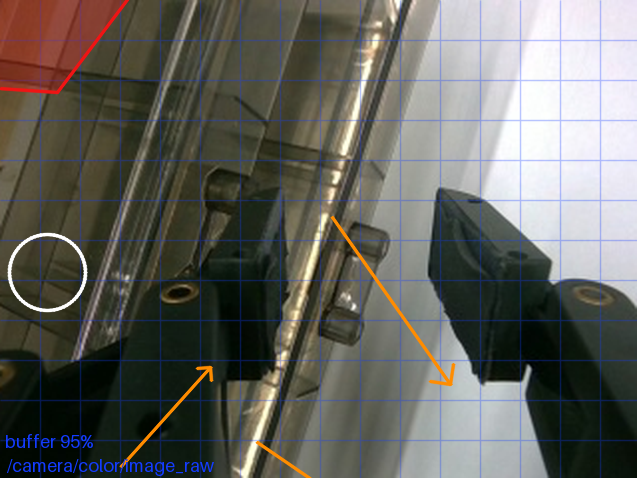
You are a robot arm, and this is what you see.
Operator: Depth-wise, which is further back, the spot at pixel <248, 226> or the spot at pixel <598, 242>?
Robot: the spot at pixel <598, 242>
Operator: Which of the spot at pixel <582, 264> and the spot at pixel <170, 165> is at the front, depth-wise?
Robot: the spot at pixel <170, 165>
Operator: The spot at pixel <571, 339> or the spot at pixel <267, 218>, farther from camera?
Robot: the spot at pixel <267, 218>
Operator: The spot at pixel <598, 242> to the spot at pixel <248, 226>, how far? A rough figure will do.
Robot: approximately 0.13 m
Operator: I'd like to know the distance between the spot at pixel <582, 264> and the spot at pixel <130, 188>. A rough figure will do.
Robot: approximately 0.15 m
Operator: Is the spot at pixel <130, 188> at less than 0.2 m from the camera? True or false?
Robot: true
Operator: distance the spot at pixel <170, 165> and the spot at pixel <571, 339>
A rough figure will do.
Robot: approximately 0.08 m
